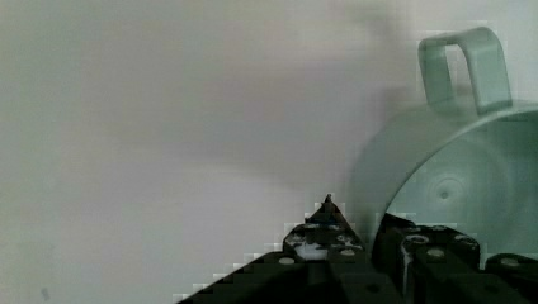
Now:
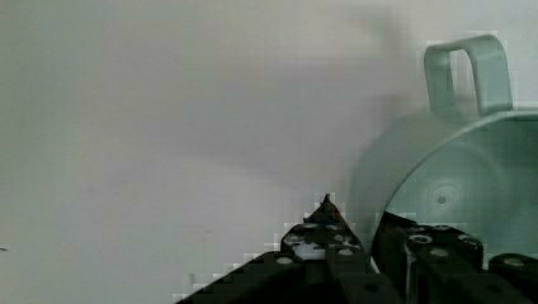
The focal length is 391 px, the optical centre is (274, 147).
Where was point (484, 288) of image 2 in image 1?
on the gripper
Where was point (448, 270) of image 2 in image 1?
on the gripper
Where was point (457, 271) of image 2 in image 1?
on the gripper
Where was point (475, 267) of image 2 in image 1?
on the gripper
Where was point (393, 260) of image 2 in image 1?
on the gripper
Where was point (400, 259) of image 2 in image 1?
on the gripper
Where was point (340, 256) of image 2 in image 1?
on the gripper
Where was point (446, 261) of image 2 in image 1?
on the gripper
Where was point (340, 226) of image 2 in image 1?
on the gripper
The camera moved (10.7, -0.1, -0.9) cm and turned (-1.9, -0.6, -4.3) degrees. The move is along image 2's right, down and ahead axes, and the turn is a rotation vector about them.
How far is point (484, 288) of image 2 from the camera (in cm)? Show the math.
Same point in image 1: it moves with the camera, so can't triangulate
Estimated depth ≈ 8.8 cm
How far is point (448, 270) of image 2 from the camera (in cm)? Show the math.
Same point in image 1: it moves with the camera, so can't triangulate
Estimated depth ≈ 10.6 cm
